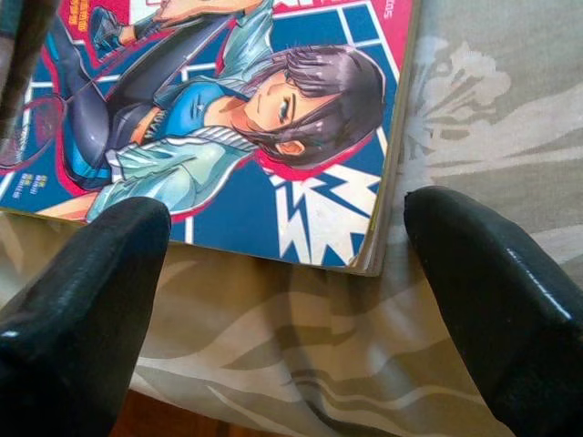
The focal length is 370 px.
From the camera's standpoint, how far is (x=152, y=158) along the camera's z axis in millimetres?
153

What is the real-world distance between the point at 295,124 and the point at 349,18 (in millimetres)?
45

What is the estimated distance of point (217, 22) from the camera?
162 mm

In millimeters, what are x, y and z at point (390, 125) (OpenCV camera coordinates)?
(32, -28, 113)

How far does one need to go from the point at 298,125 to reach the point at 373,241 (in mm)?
48

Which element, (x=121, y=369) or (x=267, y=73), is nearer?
(x=121, y=369)

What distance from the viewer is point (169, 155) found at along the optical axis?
15.0 centimetres

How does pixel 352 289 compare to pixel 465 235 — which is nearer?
pixel 465 235

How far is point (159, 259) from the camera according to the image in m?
0.090

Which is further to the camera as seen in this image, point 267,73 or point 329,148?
point 267,73

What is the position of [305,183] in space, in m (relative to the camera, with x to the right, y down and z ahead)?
(0.006, -0.010, 0.116)

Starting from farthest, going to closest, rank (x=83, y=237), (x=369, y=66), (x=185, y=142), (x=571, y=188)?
1. (x=185, y=142)
2. (x=369, y=66)
3. (x=571, y=188)
4. (x=83, y=237)

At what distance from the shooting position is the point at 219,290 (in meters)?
0.140

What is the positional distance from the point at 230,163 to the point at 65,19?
0.551ft

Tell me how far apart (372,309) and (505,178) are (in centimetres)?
5.5

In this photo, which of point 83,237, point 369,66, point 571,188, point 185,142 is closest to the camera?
point 83,237

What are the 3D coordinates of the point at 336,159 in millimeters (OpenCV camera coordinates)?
(15, -17, 115)

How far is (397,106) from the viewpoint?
0.117 m

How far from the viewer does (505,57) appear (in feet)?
0.371

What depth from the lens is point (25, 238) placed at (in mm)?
190

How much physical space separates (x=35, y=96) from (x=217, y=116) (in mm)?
132

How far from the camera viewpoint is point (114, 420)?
68 millimetres

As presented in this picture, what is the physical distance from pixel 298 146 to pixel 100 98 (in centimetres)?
11.8
